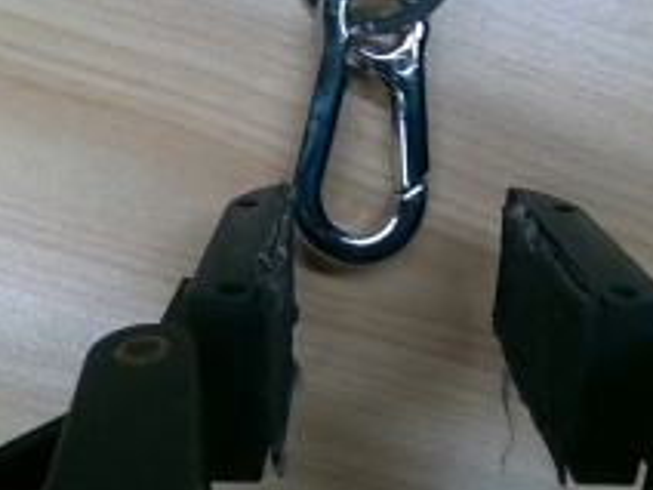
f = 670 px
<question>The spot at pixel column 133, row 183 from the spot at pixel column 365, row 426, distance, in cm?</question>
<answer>Just about 5.8 cm.</answer>
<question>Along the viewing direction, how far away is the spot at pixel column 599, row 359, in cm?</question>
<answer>Depth: 7.1 cm.</answer>
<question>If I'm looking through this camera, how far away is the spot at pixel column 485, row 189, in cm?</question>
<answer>It's about 11.6 cm away.</answer>
